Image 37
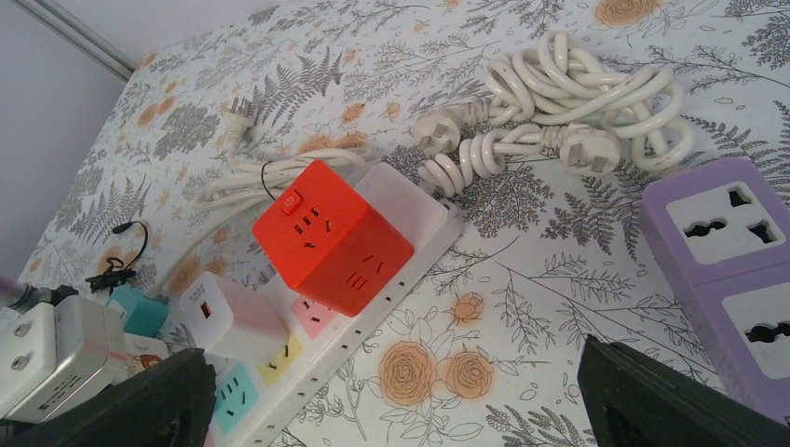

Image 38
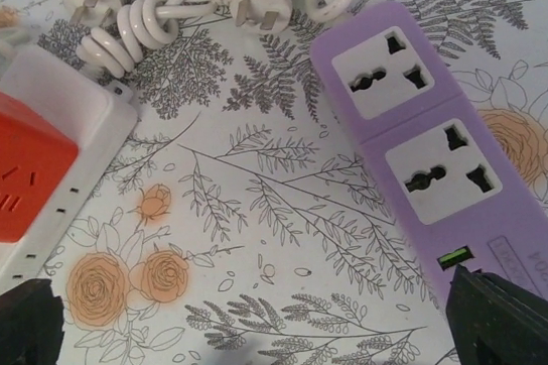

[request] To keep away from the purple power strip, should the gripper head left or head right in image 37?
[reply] left
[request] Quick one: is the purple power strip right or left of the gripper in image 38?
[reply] right
